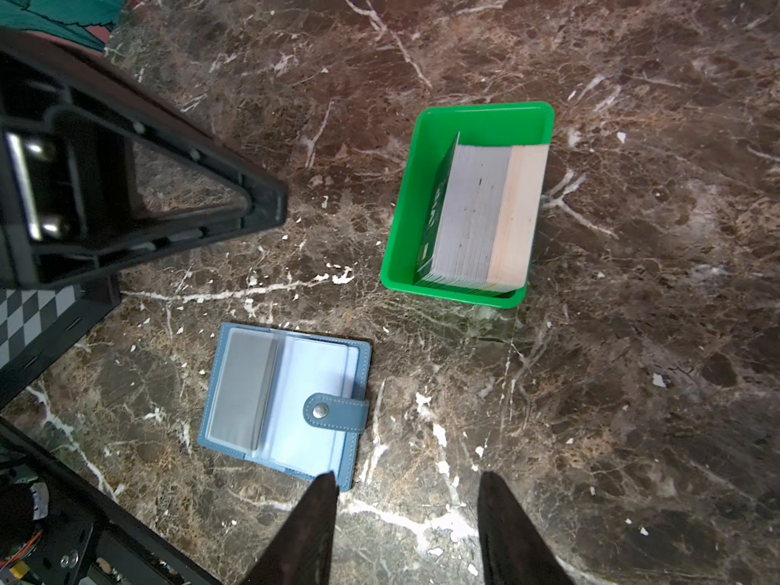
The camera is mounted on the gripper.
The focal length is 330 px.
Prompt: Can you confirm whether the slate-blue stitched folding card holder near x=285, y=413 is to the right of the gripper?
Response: no

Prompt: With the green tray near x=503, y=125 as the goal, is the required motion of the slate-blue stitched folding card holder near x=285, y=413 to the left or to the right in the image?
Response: right

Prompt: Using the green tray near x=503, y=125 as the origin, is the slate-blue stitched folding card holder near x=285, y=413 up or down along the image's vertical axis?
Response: down

